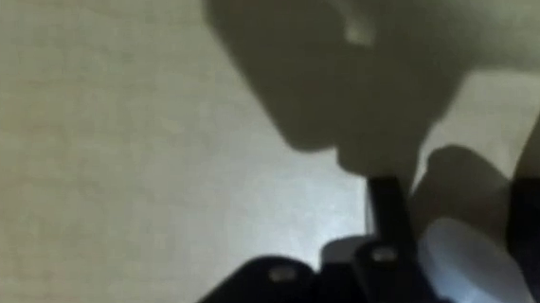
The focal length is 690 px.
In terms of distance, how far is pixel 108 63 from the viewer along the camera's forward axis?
0.548 feet

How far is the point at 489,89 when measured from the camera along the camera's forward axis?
15.7cm

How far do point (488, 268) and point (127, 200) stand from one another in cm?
9.0

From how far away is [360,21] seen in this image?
0.510 feet

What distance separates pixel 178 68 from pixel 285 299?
0.234ft

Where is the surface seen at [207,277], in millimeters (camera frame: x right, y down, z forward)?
(-16, 33, 185)

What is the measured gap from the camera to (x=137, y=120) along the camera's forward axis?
0.561 feet

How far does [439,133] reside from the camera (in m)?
0.162

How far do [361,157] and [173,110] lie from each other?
0.046 metres

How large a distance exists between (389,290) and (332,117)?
0.192 feet

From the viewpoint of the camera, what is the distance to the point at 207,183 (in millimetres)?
175

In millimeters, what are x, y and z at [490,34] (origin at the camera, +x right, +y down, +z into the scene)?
(49, -26, 152)

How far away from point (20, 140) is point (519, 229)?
123mm

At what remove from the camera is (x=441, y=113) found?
0.526 feet

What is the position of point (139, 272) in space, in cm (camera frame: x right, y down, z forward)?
(-3.4, 3.2, 18.7)

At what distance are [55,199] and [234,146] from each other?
0.049 metres

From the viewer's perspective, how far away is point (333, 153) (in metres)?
0.168

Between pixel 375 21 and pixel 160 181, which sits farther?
pixel 160 181

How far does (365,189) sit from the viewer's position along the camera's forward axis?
170 mm
